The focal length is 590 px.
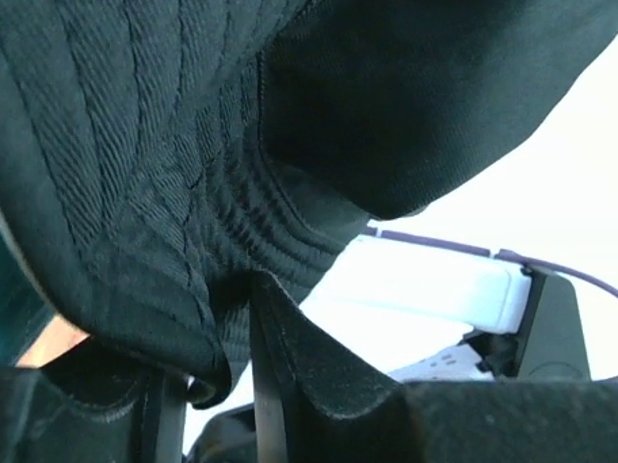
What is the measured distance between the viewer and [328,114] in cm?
14.0

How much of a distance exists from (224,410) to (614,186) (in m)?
0.60

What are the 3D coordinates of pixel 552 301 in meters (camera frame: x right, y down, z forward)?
(0.183, 0.053, 0.479)

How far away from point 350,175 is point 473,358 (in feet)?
1.36

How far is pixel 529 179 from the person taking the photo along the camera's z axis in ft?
2.66

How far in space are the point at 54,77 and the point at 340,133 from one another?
84 millimetres

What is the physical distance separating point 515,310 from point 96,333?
1.477 ft

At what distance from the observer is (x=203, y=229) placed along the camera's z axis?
122mm

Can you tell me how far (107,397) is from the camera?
0.217 ft

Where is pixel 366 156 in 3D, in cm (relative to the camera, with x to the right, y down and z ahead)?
(1.3, -1.8, 14.5)

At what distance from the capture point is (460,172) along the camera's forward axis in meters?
0.15

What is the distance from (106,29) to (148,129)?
0.063 feet

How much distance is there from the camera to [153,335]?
9.1cm

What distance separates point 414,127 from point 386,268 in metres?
0.34

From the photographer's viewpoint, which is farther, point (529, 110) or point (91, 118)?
point (529, 110)

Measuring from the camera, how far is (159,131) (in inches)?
3.69

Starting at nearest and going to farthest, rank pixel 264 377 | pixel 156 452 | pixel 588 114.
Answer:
pixel 156 452 < pixel 264 377 < pixel 588 114

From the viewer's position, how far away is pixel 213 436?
1.689 ft

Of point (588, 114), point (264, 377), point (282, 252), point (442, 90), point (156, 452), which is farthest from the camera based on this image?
point (588, 114)

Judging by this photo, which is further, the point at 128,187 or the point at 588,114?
the point at 588,114

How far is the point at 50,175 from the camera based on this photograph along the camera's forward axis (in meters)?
0.07

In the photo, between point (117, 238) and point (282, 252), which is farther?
point (282, 252)

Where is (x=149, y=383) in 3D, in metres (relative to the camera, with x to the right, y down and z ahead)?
(-0.022, 0.021, 0.080)
